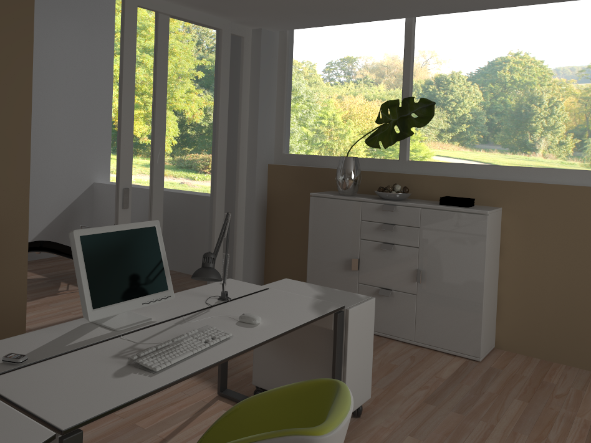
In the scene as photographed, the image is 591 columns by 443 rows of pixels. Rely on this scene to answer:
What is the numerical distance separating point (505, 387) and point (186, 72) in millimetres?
3371

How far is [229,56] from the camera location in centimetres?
493

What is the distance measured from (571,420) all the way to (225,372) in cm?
202

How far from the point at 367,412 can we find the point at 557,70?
2.79m

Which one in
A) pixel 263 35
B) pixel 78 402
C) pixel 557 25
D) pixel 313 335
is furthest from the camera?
pixel 263 35

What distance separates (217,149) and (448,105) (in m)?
2.06

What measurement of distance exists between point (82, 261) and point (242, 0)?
2672mm

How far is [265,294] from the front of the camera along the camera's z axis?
3064 millimetres

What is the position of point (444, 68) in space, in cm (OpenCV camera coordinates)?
(125, -127, 448)

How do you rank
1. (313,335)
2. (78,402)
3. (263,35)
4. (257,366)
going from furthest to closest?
(263,35) > (257,366) > (313,335) > (78,402)

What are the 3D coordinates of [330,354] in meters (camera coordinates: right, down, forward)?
(0.19, 0.70, 3.01)

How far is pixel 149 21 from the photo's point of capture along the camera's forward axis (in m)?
4.17

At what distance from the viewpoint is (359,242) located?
456cm

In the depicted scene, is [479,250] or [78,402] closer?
[78,402]

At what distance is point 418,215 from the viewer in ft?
13.9

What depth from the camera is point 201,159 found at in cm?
484

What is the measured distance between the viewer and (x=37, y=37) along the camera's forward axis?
6.23 meters

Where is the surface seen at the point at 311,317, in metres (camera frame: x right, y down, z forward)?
(0.08, 0.46, 2.71)

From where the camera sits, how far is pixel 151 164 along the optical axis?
439 cm

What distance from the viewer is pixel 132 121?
4.15 m

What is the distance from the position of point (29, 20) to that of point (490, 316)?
3.78 metres

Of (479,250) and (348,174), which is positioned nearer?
(479,250)

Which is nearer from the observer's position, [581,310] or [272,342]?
[272,342]
